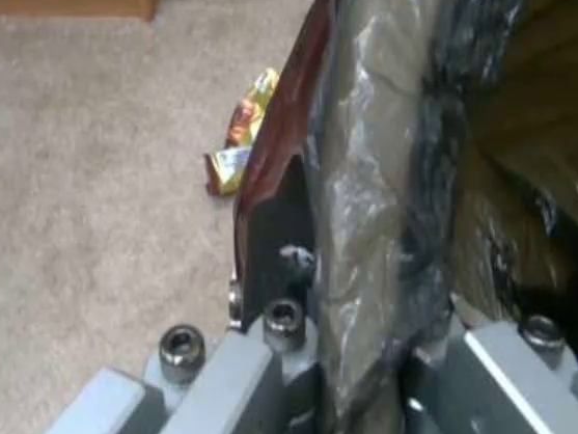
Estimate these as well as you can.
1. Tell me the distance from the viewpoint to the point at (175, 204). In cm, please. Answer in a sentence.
The point at (175, 204) is at a depth of 63.1 cm.
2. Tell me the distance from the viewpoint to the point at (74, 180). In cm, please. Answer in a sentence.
The point at (74, 180) is at a depth of 65.0 cm.
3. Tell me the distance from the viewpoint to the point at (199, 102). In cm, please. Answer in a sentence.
The point at (199, 102) is at a depth of 74.4 cm.
